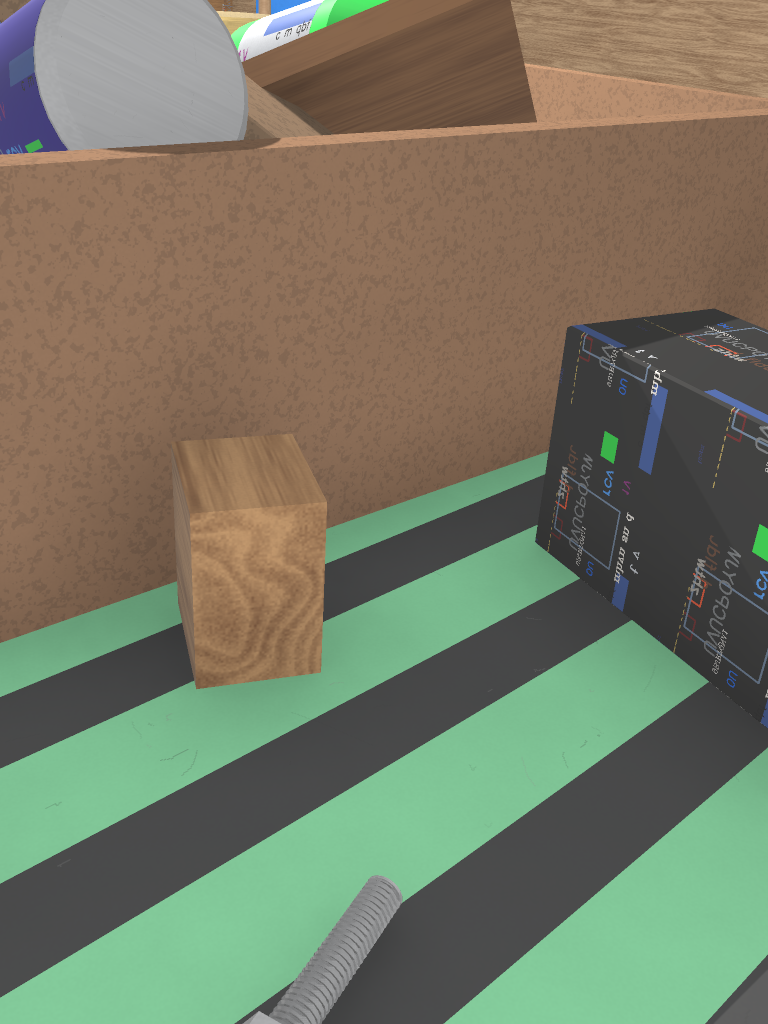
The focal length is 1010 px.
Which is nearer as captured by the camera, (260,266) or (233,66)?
(260,266)

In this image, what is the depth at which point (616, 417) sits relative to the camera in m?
0.284

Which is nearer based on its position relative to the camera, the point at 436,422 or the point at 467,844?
the point at 467,844

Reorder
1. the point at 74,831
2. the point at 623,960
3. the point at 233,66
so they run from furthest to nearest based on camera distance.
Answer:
the point at 233,66
the point at 74,831
the point at 623,960

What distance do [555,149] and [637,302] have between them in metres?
0.086

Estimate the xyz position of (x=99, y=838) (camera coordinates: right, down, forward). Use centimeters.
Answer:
(-5.9, 6.8, 21.1)

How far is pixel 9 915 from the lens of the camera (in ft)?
0.633

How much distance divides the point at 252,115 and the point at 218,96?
54 millimetres

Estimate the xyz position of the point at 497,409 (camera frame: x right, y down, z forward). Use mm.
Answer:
(41, -37, 365)

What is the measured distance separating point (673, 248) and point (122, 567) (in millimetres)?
248

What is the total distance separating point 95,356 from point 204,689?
0.088 meters

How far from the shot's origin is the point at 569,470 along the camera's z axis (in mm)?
307

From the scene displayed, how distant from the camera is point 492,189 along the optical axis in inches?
12.56

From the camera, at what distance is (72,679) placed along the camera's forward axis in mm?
256

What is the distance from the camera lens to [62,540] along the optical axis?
26.7cm

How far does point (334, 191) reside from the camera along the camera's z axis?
0.280m

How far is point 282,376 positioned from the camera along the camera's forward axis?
0.964ft

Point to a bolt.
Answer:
(337,956)
